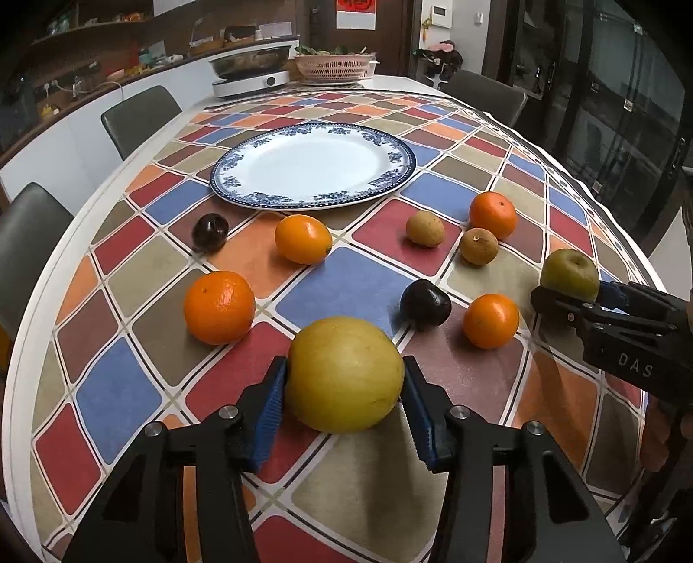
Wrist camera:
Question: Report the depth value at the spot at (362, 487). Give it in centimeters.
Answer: about 9.6cm

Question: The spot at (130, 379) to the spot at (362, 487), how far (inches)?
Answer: about 5.8in

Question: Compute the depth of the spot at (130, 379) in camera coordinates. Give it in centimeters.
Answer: about 11.9cm

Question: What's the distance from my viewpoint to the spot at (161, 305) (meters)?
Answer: about 0.153m

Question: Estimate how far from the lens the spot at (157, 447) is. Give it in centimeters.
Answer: about 5.3cm

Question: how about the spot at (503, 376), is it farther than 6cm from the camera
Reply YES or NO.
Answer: YES

